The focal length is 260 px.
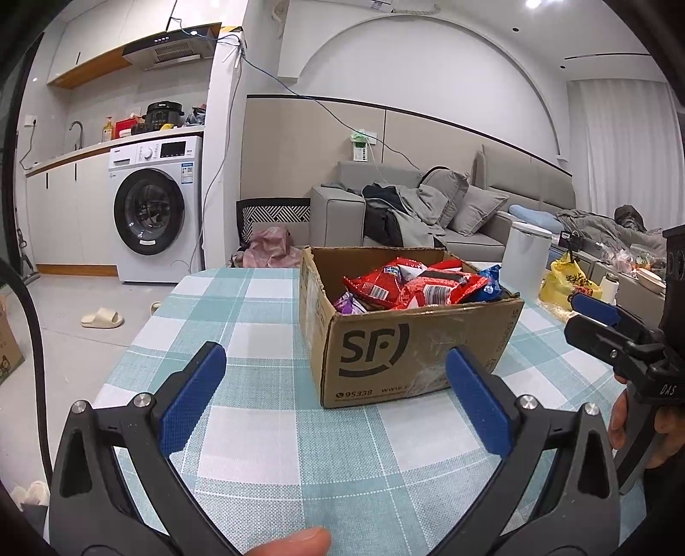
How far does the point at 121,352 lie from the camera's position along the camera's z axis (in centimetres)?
75.2

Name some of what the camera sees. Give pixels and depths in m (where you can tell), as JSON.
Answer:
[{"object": "sofa", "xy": [472, 244], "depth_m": 1.394}, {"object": "brown SF cardboard box", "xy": [411, 355], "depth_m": 0.200}, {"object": "checked tablecloth", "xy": [257, 428], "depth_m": 0.183}, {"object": "yellow bag", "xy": [565, 278]}]

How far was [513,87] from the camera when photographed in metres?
1.801

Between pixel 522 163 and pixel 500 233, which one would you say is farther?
pixel 522 163

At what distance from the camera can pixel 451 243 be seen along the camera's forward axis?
1365mm

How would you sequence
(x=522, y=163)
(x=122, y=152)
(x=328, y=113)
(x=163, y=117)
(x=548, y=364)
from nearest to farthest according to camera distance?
(x=548, y=364) → (x=122, y=152) → (x=163, y=117) → (x=328, y=113) → (x=522, y=163)

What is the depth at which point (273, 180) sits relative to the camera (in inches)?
70.78

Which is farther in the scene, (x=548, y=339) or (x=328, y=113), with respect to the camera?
(x=328, y=113)

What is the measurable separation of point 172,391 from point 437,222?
161.1 cm

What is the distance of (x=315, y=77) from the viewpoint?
158.9 cm

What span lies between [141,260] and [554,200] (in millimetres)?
3831

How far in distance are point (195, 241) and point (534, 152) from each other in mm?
3254

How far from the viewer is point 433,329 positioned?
19.4 centimetres

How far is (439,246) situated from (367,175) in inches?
30.30

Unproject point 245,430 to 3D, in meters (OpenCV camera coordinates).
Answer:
(-0.074, 0.135, 0.178)

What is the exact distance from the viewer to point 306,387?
23.7 centimetres

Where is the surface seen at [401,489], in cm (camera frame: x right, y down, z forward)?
(4.8, 16.0, 13.5)

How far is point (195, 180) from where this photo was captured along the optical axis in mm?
1184
